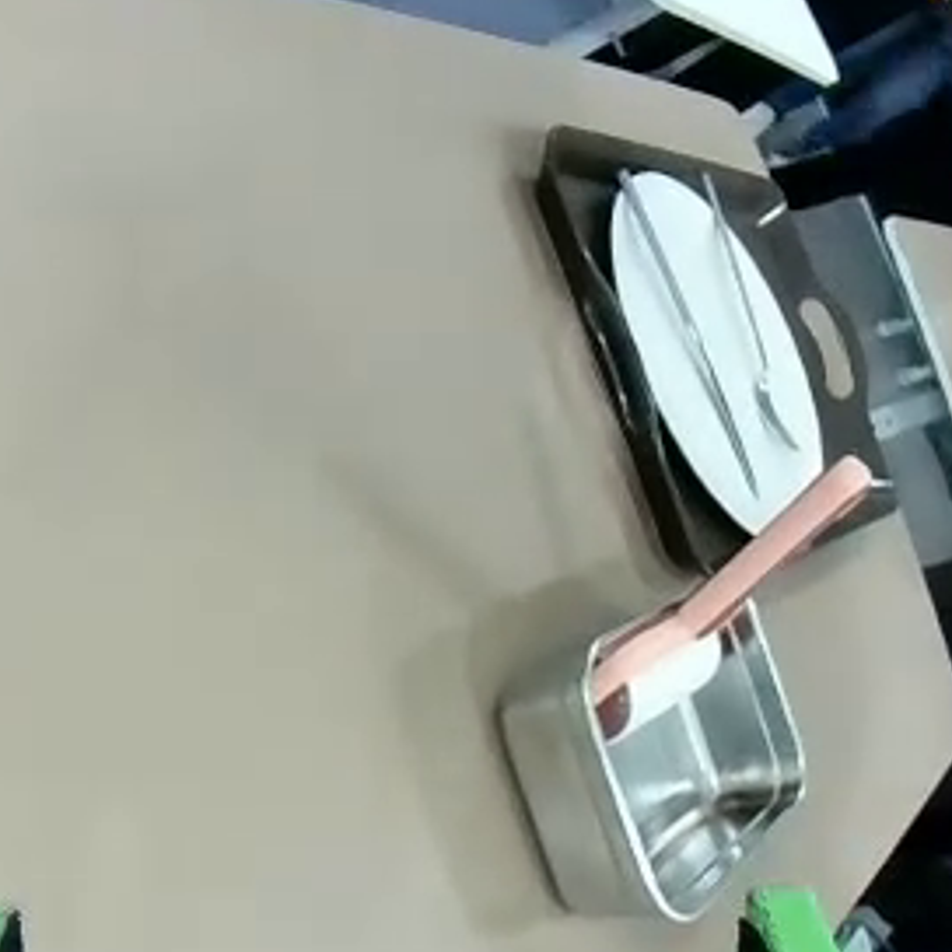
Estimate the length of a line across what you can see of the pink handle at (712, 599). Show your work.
Physical size ≈ 15.2 cm
Edges: (593, 699), (870, 469)
Size in pixels = √((870 - 593)² + (699 - 469)²) = 360 px
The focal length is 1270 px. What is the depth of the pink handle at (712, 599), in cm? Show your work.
Distance = focal length · physical size / size in pixels = 1270 · 15.2 / 360 = 53.6 cm
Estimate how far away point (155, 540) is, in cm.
43.5
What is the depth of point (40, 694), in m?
0.383
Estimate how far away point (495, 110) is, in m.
0.706
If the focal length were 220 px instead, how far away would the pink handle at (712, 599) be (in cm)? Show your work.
Distance = focal length · physical size / size in pixels = 220 · 15.2 / 360 = 9.3 cm
